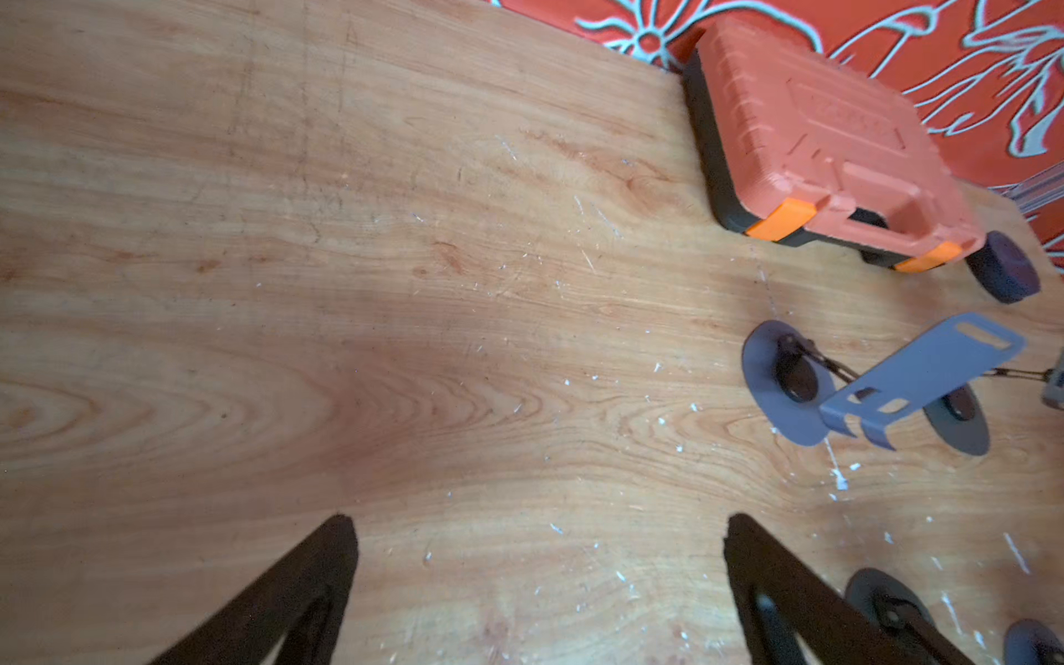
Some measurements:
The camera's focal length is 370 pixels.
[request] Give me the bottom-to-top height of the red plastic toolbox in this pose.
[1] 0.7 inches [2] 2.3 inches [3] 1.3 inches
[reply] 2
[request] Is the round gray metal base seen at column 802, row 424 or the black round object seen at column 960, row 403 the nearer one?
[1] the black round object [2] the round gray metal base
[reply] 2
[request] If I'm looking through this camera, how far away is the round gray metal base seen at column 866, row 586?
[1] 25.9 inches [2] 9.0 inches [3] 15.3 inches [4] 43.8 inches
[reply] 2
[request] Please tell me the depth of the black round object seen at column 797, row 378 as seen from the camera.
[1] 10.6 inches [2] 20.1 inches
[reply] 1
